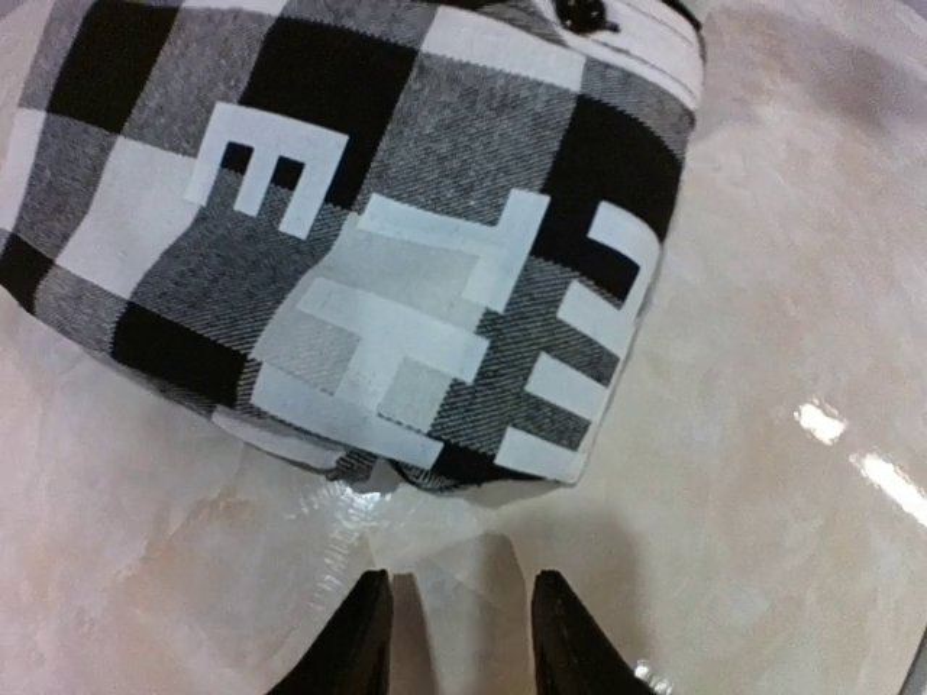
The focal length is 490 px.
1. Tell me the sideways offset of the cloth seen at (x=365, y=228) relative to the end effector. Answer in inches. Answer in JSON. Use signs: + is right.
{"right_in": -0.8}
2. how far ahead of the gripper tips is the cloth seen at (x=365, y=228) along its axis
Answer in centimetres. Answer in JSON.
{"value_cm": 3.6}
